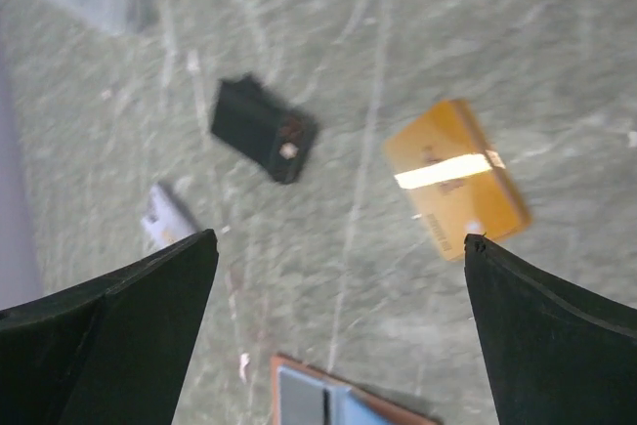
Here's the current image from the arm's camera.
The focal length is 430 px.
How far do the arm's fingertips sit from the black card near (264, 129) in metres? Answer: 0.217
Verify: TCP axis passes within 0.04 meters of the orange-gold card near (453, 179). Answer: No
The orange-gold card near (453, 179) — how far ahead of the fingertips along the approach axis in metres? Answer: 0.087
